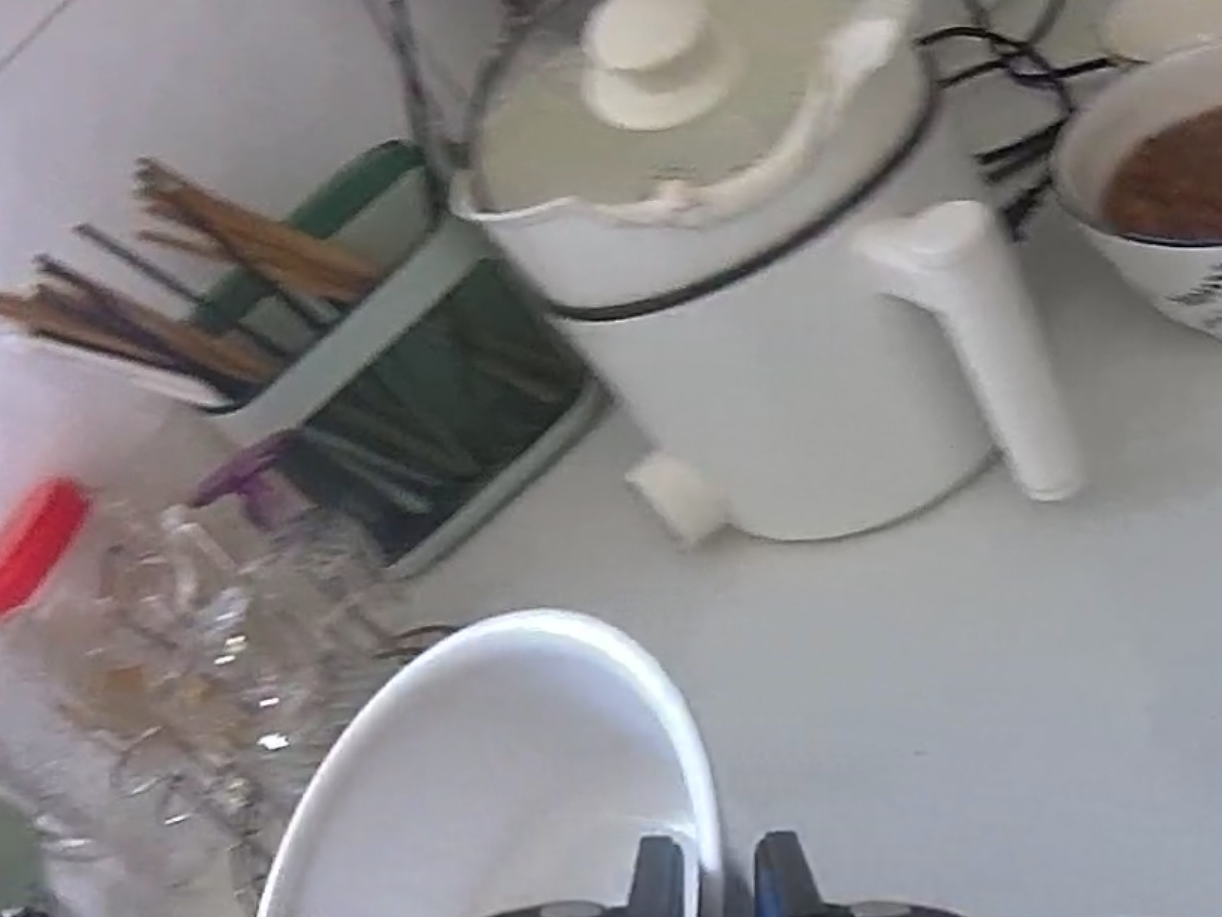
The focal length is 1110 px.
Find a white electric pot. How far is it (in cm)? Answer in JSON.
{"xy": [715, 161], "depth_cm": 34.0}
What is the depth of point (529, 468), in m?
0.574
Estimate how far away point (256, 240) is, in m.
0.441
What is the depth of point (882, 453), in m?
0.395
